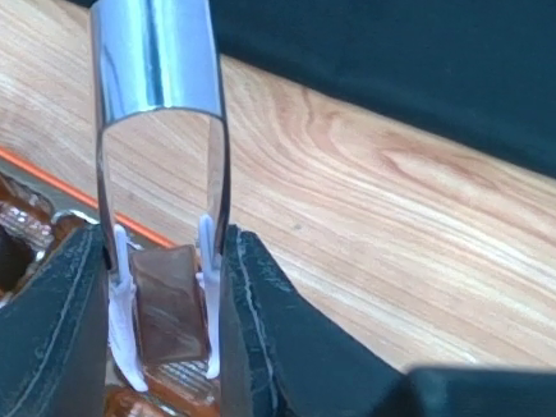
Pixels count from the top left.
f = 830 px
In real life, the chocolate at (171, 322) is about 2.0 cm long.
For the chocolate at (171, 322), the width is 1.1 cm.
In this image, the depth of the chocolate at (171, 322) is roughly 14.1 cm.
